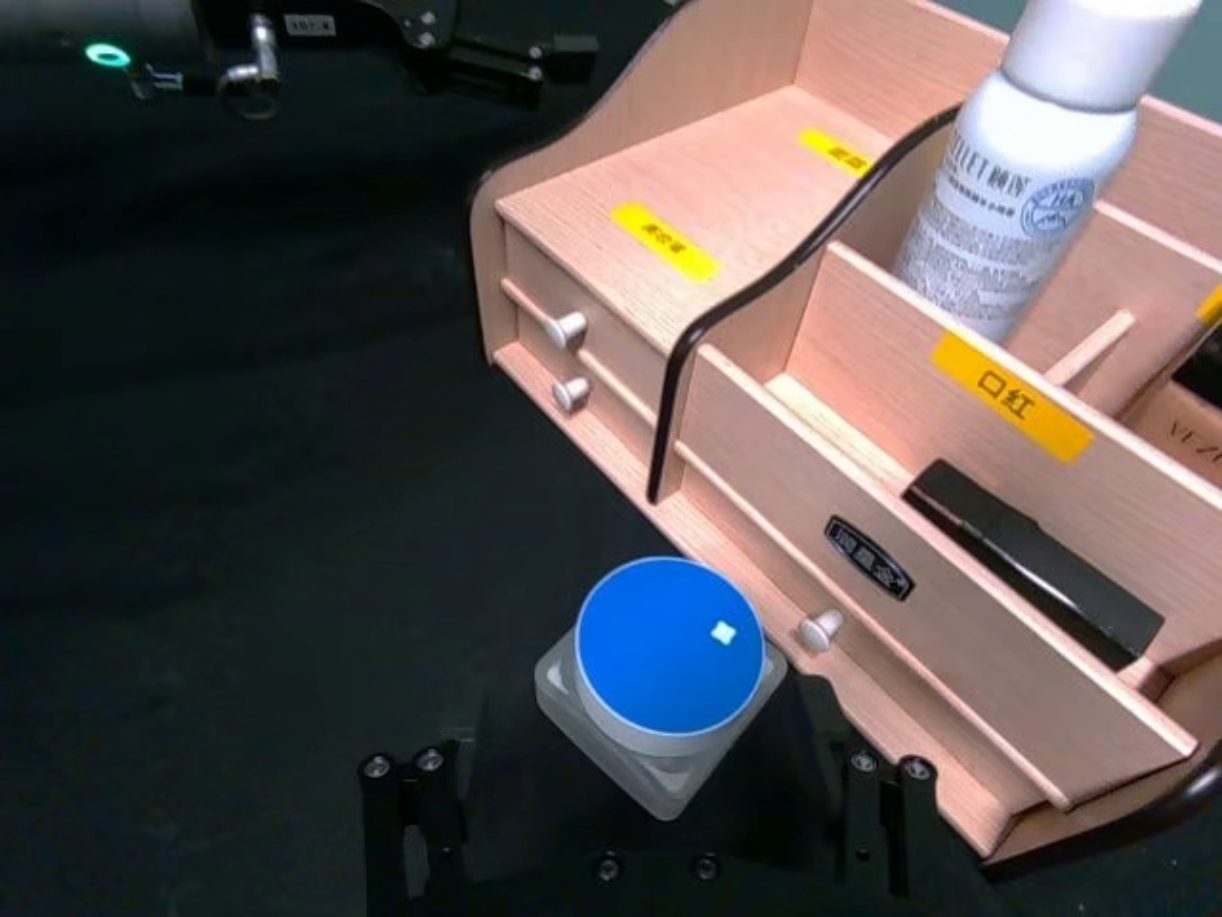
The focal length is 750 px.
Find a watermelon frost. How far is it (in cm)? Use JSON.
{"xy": [669, 669], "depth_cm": 20.7}
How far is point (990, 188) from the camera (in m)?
0.20
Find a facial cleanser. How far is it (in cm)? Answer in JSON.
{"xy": [1039, 163], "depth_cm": 19.3}
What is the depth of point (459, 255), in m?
0.40
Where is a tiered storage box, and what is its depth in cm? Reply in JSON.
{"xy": [745, 193], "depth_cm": 30.0}
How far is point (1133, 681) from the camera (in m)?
0.21
